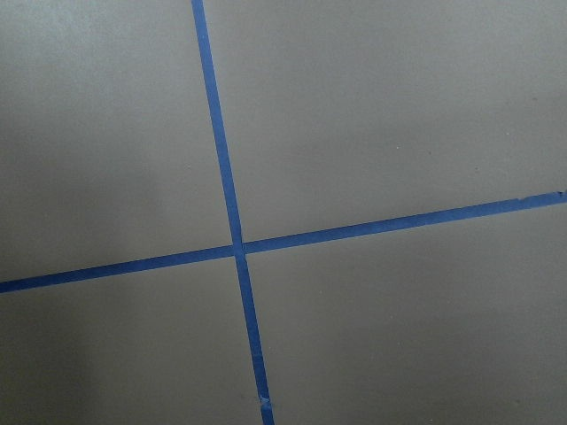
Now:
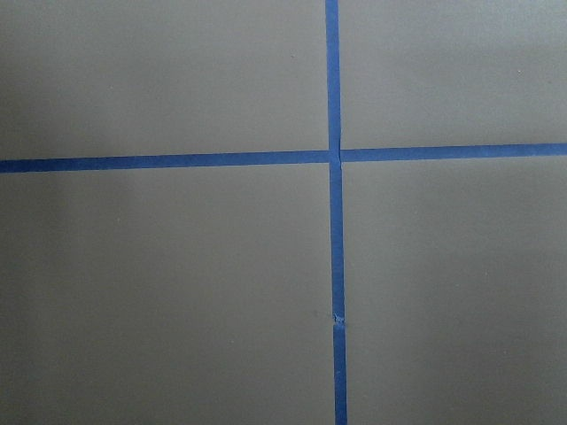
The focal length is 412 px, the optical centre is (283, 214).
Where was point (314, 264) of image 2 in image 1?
[234, 350]
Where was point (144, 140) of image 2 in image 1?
[76, 256]
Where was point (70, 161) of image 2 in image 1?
[20, 282]
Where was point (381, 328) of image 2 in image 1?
[305, 405]
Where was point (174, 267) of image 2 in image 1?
[113, 365]
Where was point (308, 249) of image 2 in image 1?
[227, 337]
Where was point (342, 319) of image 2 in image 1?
[267, 399]
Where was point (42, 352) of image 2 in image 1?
out of view
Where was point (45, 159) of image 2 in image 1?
[1, 283]
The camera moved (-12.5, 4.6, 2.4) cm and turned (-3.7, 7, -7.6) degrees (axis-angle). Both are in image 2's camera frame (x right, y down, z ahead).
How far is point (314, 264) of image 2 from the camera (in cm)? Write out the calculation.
In image 1: (234, 350)
Lens distortion: small
Corrected for the turn = (234, 350) rotated by (3.7, -7, 7.6) degrees = (167, 313)
Shift in x = 167 - 314 = -147 px
Pixels from centre = 167 - 283 = -116 px
Depth = (focal length × move right - pixels from centre × move ahead) / shift = (412 × (-12.5) - (-116) × 2.4) / (-147) = (-5150 - (-278.4)) / (-147) = -4871.6 / (-147) = 33.1 cm
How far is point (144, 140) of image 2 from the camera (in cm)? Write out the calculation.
In image 1: (76, 256)
Lens distortion: small
Corrected for the turn = (76, 256) rotated by (3.7, -7, 7.6) degrees = (7, 198)
Shift in x = 7 - 144 = -137 px
Pixels from centre = 7 - 283 = -276 px
Depth = (focal length × move right - pixels from centre × move ahead) / shift = (412 × (-12.5) - (-276) × 2.4) / (-137) = (-5150 - (-662.4)) / (-137) = -4487.6 / (-137) = 32.8 cm
